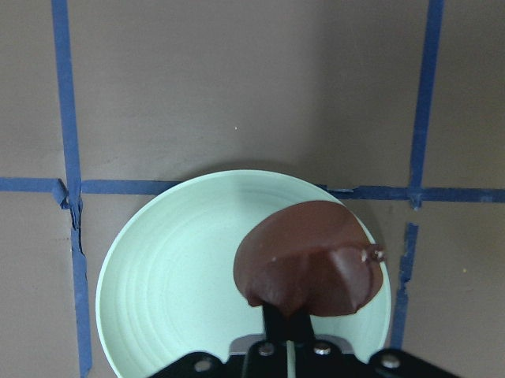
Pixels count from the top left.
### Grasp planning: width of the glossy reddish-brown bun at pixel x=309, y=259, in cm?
4.3 centimetres

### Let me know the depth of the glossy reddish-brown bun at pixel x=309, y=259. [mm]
132 millimetres

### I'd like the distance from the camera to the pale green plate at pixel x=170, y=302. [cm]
27.0 centimetres

